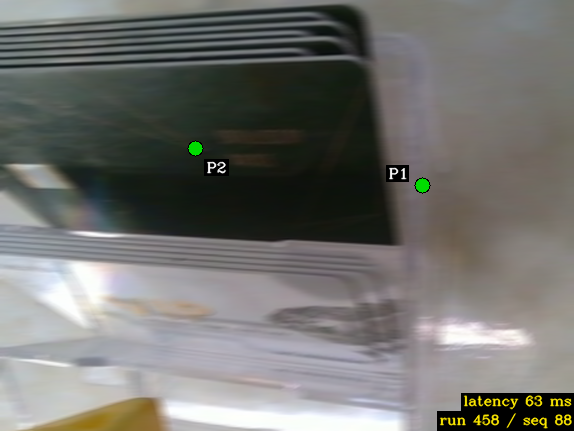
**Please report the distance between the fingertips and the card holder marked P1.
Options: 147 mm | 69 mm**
69 mm

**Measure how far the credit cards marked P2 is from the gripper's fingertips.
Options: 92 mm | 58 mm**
58 mm

